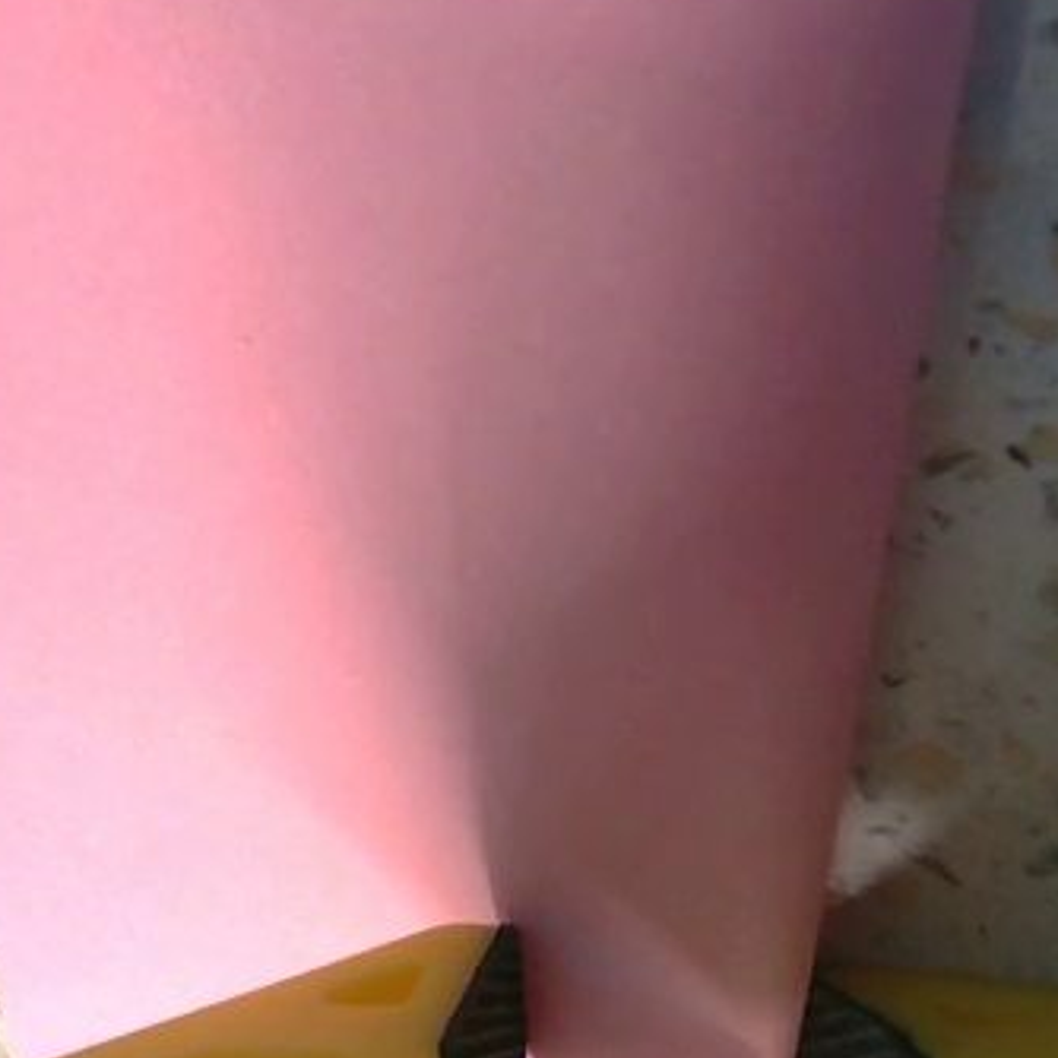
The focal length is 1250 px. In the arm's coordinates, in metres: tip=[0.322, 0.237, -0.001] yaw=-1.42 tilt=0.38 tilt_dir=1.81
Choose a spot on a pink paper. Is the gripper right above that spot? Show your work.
Pink paper: at (353, 191)
Where the gripper would land: (687, 983)
Offset right in the picture ≈ -0.019 m
Offset up in the picture ≈ 0.057 m
Picture right, in the arm's axes = (cos(yaw), sin(yaw)) = (cos(-1.42), sin(-1.42)) = (0.150, -0.989)
Picture up, in the arm's axes = (-sin(yaw), cos(yaw)) = (0.989, 0.150)
Move = offset right × picture right + offset up × picture up = -0.019 × (0.150, -0.989) + 0.057 × (0.989, 0.150) = (0.054, 0.027) m
Goal = tip + move = (0.322, 0.237) + (0.054, 0.027) = (0.376, 0.264) m
Length of the move = √(0.054² + 0.027²) = 0.060 m
Lined up (within 0.02 m)? 0.060 ≥ 0.02, so no
